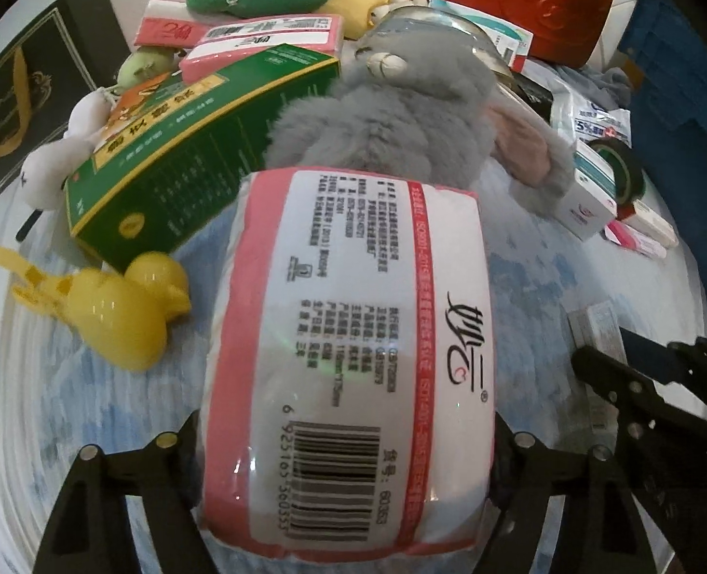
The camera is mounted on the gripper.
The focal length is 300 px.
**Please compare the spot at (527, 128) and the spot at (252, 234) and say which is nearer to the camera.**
The spot at (252, 234) is nearer the lens.

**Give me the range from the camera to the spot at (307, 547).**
2.5 inches or so.

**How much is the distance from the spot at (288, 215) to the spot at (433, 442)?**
Estimated: 3.3 inches.

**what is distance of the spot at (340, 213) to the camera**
Maybe 3.8 inches.

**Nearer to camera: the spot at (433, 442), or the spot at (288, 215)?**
The spot at (433, 442) is in front.

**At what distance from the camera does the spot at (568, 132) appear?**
Somewhere near 5.5 inches.

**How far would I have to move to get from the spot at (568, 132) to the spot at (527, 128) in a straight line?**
I get 2.0 inches.

